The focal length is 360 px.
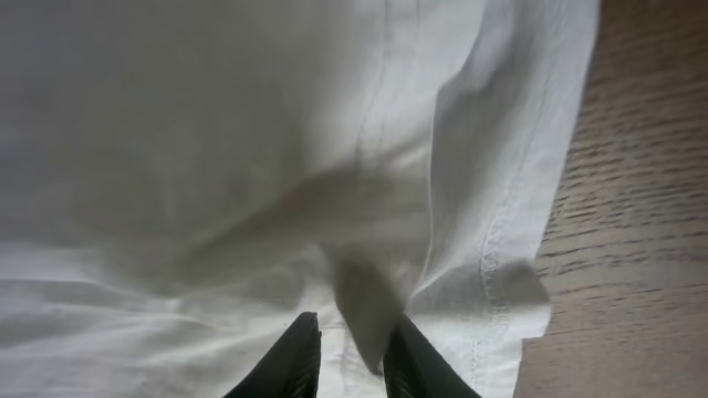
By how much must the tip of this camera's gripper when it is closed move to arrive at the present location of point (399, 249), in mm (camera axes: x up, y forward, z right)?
(18, 20, 16)

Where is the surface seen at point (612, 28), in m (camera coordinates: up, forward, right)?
(0.039, 0.081, 0.060)

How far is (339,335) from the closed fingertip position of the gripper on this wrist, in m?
0.046

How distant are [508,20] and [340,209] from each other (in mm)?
65

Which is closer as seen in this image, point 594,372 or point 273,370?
point 273,370

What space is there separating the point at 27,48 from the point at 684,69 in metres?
0.161

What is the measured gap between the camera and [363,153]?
100mm

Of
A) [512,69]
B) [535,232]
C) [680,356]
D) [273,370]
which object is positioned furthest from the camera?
[680,356]

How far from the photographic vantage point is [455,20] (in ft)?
0.268

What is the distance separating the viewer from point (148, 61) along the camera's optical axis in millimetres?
90

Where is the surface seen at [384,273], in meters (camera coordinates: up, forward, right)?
(-0.025, 0.119, 0.011)

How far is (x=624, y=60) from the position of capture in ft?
0.278

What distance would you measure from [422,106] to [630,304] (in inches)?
4.16

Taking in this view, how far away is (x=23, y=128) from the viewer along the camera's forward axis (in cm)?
10.0

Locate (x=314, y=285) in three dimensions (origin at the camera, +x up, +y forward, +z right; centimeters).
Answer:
(-3.0, 12.4, -1.2)

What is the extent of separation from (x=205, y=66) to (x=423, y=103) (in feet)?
0.184

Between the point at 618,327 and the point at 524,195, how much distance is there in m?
0.074

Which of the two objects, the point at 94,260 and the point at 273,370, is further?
the point at 94,260

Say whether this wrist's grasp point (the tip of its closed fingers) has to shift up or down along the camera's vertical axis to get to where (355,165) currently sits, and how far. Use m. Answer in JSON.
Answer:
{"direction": "up", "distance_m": 0.044}

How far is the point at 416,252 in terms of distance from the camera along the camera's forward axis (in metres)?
0.114

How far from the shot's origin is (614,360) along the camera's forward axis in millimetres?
140

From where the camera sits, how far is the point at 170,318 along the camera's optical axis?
13.6cm

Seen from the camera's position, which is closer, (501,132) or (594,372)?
(501,132)

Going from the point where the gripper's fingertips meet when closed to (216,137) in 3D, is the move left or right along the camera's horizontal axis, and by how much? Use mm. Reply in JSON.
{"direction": "left", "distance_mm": 37}

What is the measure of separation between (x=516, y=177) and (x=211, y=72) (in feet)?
0.285

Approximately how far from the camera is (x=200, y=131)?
99 mm

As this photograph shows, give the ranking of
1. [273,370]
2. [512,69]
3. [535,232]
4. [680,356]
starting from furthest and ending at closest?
[680,356]
[535,232]
[512,69]
[273,370]
